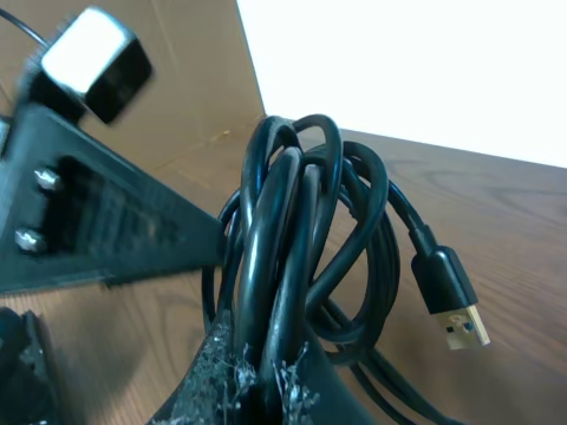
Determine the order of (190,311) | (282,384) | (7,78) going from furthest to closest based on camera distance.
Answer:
(7,78) > (190,311) > (282,384)

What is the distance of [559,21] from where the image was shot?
1.721 ft

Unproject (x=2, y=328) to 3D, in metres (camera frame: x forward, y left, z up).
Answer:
(0.353, 0.277, -0.115)

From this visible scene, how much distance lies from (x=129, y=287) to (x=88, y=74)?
493mm

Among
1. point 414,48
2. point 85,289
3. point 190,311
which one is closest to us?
point 190,311

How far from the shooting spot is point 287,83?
1008mm

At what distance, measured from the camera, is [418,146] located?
762 millimetres

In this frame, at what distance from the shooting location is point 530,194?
56.7cm

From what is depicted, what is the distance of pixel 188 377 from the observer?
6.3 cm

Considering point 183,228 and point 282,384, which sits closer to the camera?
point 282,384

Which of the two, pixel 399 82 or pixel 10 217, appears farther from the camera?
pixel 399 82

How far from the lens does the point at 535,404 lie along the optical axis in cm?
33.8

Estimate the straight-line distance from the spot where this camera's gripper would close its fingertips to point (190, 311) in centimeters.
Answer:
45.2

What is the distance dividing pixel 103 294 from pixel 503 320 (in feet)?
1.791

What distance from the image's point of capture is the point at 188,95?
99.8 centimetres

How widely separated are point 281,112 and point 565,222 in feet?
2.428

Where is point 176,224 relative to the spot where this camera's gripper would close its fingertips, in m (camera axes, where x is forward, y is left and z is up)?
(0.038, 0.029, 0.030)

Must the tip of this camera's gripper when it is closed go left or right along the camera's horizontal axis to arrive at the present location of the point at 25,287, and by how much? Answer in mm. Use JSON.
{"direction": "left", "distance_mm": 77}

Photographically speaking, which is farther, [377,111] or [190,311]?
[377,111]

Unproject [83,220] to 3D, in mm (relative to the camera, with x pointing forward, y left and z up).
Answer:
(127, 70, -3)

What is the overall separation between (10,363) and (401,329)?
1.323 ft

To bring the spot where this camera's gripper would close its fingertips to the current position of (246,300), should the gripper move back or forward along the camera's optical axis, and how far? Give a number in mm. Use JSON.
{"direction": "back", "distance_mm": 19}

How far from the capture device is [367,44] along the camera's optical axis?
0.763 metres

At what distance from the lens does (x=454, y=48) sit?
2.104 feet

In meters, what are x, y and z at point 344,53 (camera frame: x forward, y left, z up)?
(0.817, -0.126, 0.335)

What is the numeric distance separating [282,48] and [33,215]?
0.933m

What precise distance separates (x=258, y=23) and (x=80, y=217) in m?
0.985
